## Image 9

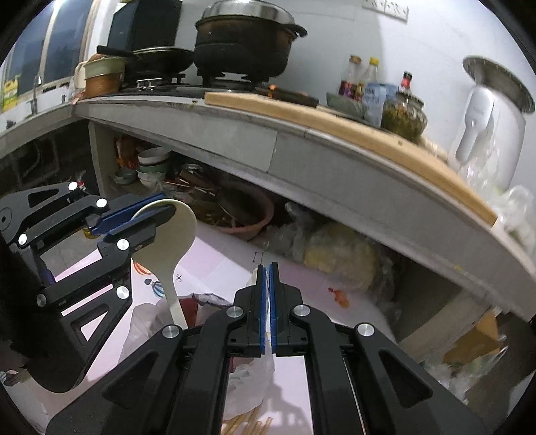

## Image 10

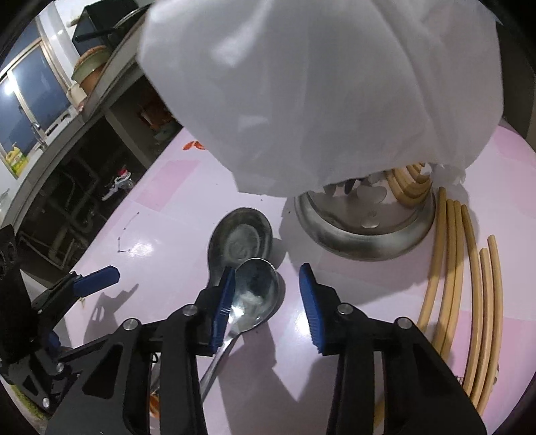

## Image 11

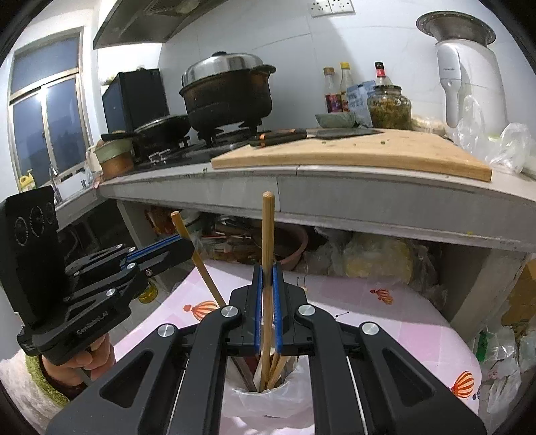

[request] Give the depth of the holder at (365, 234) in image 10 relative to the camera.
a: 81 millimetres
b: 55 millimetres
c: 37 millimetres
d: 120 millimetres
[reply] d
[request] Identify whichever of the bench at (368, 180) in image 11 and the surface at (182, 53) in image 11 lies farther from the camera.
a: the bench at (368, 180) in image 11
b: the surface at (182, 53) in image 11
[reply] b
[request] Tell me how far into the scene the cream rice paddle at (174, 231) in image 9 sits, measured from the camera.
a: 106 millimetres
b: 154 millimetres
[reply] b
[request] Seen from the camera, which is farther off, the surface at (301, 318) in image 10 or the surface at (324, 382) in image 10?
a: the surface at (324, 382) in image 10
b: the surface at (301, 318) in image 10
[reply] b
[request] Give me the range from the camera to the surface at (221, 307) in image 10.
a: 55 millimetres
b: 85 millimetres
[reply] b
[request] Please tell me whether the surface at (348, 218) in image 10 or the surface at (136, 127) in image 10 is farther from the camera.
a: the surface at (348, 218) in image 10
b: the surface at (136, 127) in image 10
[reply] b
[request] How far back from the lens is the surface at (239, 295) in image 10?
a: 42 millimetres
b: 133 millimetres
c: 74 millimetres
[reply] b
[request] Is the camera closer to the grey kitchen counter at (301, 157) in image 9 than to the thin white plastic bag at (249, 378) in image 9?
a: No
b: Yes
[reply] a
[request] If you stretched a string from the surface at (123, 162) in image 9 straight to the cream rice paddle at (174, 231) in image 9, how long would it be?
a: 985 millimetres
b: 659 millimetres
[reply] a
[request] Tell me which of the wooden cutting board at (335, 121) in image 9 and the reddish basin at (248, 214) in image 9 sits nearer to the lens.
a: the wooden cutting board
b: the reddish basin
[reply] a
